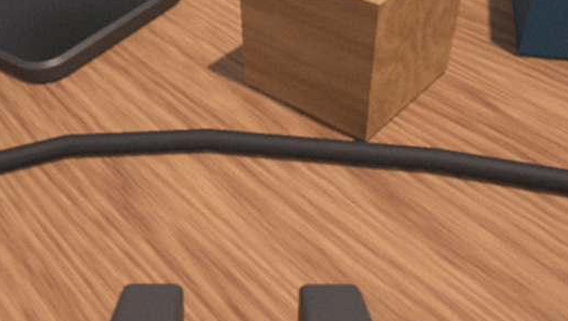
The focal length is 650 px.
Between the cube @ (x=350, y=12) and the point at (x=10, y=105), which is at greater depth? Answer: Comparing the cube @ (x=350, y=12) with the point at (x=10, y=105), the object at greater depth is the point at (x=10, y=105).
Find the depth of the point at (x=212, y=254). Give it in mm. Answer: The depth of the point at (x=212, y=254) is 154 mm.
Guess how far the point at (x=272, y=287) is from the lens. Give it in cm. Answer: From the lens, the point at (x=272, y=287) is about 15 cm away.
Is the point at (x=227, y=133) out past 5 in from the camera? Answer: Yes
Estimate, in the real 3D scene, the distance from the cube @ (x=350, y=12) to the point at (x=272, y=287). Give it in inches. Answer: Measured point to point, the cube @ (x=350, y=12) and the point at (x=272, y=287) are 3 in apart.
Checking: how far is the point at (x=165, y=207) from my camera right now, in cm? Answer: Measured from the camera, the point at (x=165, y=207) is 17 cm away.
